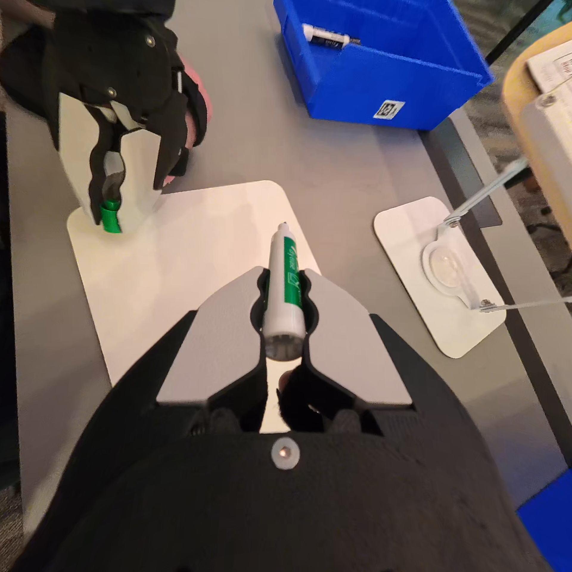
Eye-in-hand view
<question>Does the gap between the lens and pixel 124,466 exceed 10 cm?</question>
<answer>No.</answer>
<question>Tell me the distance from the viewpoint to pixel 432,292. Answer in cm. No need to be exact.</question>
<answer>It's roughly 34 cm from the lens.</answer>
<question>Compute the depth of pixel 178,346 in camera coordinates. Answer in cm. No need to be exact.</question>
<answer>About 8 cm.</answer>
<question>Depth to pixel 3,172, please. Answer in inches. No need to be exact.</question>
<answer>It's 10 in away.</answer>
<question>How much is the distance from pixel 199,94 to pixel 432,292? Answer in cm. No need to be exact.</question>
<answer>The distance is about 36 cm.</answer>
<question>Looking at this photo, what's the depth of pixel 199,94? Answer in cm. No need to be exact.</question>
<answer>It's 21 cm away.</answer>
